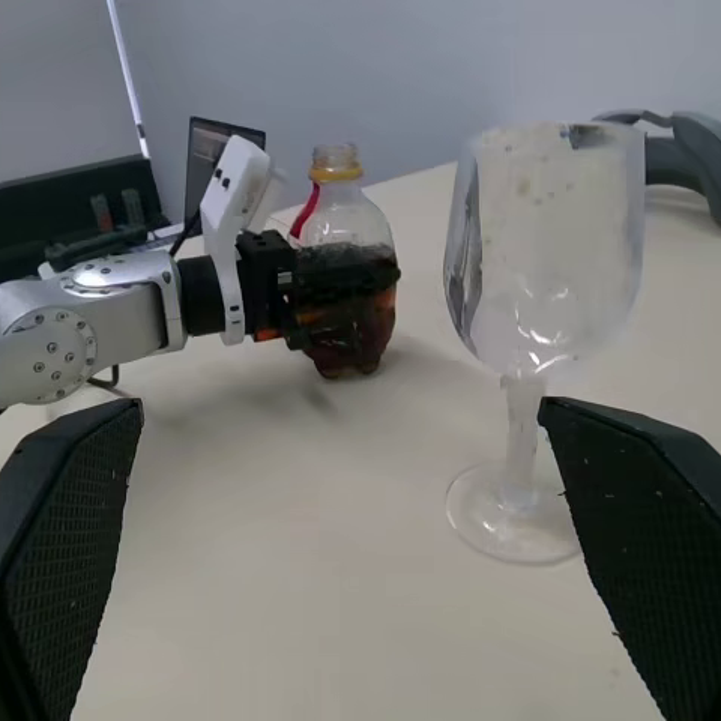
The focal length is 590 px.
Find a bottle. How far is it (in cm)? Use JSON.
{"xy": [347, 256], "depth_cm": 37.6}
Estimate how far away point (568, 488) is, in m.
0.094
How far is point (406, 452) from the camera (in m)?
0.349
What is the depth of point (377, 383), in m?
0.414
